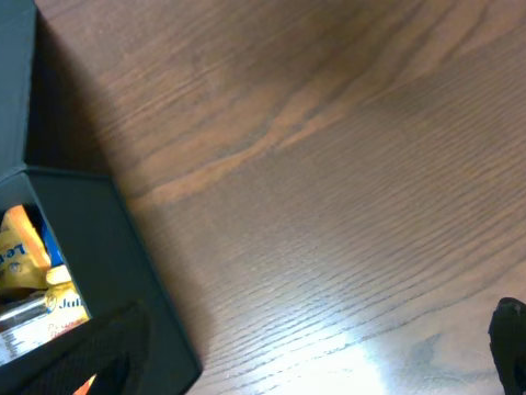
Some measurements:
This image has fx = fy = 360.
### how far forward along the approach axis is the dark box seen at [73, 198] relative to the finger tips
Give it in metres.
Something like 0.151 m.

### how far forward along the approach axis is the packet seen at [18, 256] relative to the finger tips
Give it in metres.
Something like 0.141 m.

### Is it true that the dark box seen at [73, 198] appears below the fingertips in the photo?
No.

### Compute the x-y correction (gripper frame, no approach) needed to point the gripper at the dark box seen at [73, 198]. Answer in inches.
Shift 6.7 in left and 1.3 in down.

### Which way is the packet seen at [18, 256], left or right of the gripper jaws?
It's left for the packet seen at [18, 256].

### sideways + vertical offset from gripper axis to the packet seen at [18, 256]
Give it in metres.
It's 0.217 m left and 0.075 m down.

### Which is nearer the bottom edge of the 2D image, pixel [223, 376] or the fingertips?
Pixel [223, 376] is closer to the bottom edge than the fingertips.

